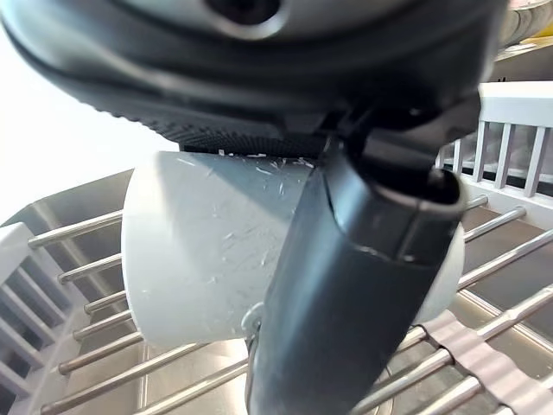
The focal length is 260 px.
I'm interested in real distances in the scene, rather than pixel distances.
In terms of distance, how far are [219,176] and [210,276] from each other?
3.1 cm

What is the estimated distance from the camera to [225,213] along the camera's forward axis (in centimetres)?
8.0

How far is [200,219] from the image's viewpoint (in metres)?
0.080

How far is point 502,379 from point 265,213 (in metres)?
0.109

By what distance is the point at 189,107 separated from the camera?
55 mm

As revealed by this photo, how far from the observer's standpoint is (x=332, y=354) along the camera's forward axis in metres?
0.067

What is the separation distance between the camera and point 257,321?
8.6 cm

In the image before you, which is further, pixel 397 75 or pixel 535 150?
pixel 535 150

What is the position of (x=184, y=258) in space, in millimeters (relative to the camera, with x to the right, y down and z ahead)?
(-32, 13, 80)

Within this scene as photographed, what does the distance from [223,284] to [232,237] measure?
0.051 ft

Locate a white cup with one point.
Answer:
[207, 251]

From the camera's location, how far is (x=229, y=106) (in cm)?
5.2

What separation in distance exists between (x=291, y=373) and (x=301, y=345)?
11mm

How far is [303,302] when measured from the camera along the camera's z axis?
0.203ft

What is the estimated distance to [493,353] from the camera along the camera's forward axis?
0.345ft

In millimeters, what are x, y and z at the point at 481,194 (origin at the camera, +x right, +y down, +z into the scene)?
(155, -18, 209)

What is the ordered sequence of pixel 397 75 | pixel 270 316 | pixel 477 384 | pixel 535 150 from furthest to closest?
1. pixel 535 150
2. pixel 477 384
3. pixel 270 316
4. pixel 397 75

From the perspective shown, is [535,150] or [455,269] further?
[535,150]
